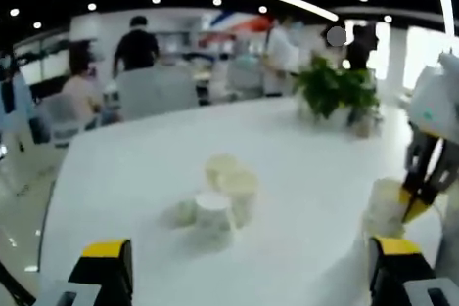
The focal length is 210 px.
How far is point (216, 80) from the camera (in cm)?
266.7
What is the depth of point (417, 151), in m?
0.183
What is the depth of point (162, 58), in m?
4.267
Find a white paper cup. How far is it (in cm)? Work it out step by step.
Pixel: (240, 185)
Edges: (231, 172), (252, 214)
Size in pixels = sqrt((252 - 231)^2 + (214 - 172)^2) = 47 px
Real size: about 8.3 cm
Distance from the camera = focal length * real size / size in pixels = 210 * 8.3 / 47 = 37.1 cm
